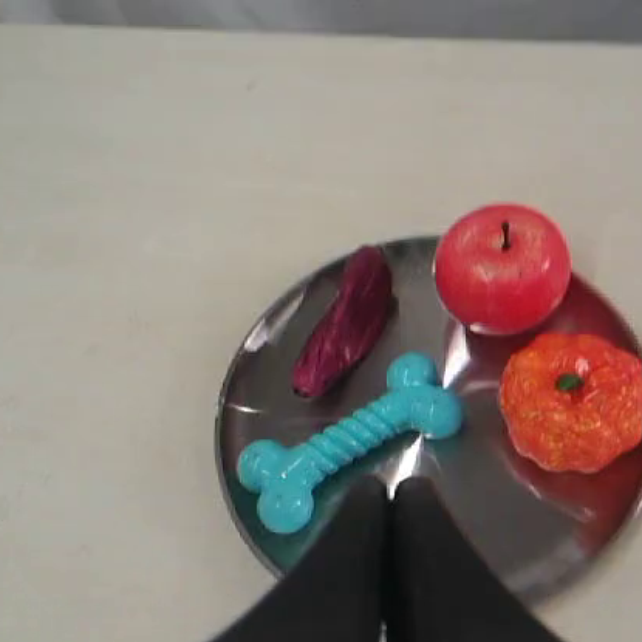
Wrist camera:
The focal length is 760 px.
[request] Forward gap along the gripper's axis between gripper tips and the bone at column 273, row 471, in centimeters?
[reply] 28.1 cm.
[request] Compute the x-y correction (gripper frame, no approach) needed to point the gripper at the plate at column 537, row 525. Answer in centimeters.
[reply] Right 9.2 cm, then down 16.7 cm.
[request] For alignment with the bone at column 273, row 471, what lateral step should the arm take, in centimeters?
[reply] Left 5.5 cm.
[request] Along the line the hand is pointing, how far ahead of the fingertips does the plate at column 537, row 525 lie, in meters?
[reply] 0.255 m.
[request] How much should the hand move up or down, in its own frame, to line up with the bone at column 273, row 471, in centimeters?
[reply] Down 14.8 cm.
